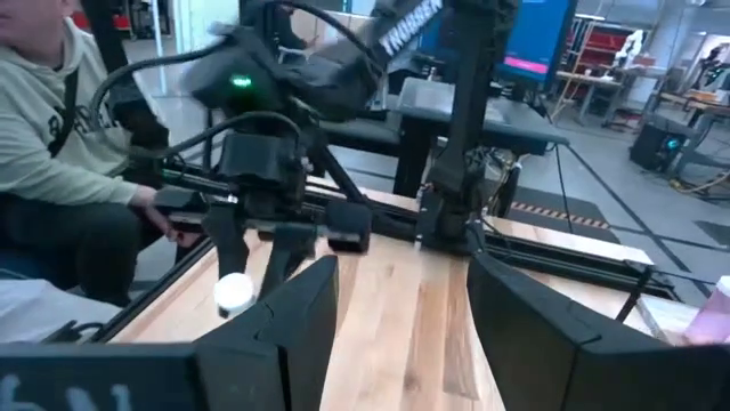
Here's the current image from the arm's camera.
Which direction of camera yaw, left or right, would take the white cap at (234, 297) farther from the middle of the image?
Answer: right
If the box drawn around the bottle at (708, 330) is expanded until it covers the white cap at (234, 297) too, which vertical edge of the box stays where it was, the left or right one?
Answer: right
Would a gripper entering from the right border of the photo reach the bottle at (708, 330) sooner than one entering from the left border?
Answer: yes
